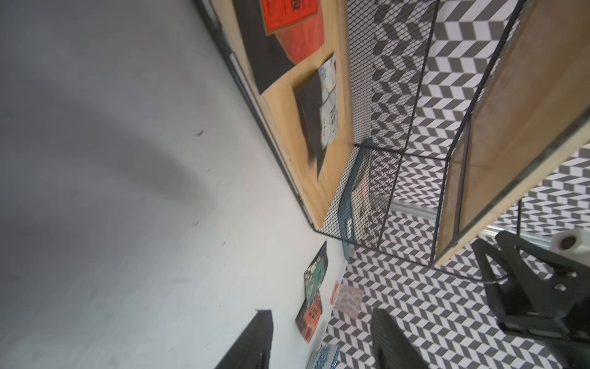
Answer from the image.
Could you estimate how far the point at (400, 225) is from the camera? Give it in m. I'd estimate 0.813 metres.
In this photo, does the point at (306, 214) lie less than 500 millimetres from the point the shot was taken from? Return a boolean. True
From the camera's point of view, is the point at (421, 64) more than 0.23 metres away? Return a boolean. True
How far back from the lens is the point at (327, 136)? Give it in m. 0.259 metres, roughly.
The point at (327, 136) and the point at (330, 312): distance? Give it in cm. It's about 60.0 centimetres.
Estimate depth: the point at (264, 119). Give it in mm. Close to 152 millimetres.
